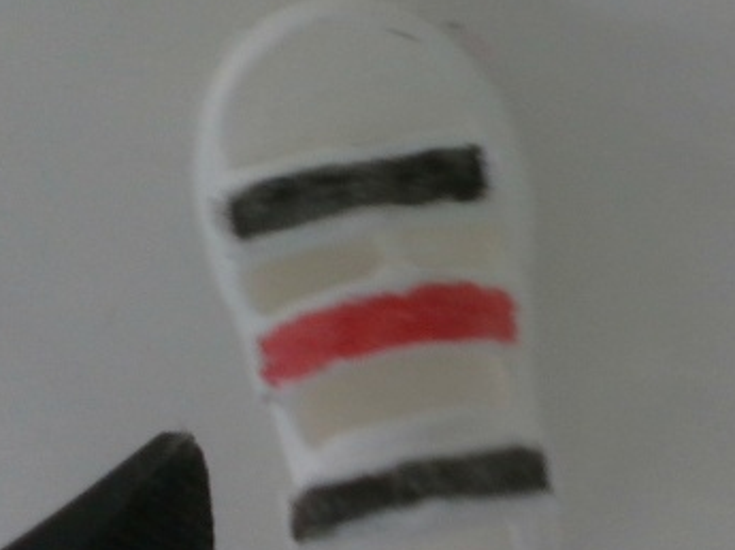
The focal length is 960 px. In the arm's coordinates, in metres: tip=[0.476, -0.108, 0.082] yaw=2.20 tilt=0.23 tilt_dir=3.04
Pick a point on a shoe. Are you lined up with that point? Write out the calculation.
Shoe: pixel (373, 352)
Spot straight below the gripper: (458, 423)
Gap right in the image ~ -0.013 m
Gap up in the image ~ 0.011 m
Image right, in the arm's axes = (cos(yaw), sin(yaw)) = (cos(2.20), sin(2.20)) = (-0.589, 0.808)
Image up, in the arm's axes = (-sin(yaw), cos(yaw)) = (-0.808, -0.589)
Move = gap right * image right + gap up * image up = -0.013 * (-0.589, 0.808) + 0.011 * (-0.808, -0.589) = (-0.001, -0.017) m
Target = tip + move = (0.476, -0.108) + (-0.001, -0.017) = (0.475, -0.125) m
Distance to move = sqrt((-0.001)**2 + (-0.017)**2) = 0.017 m
Lined up (within 0.02 m)? 0.017 < 0.02, so yes
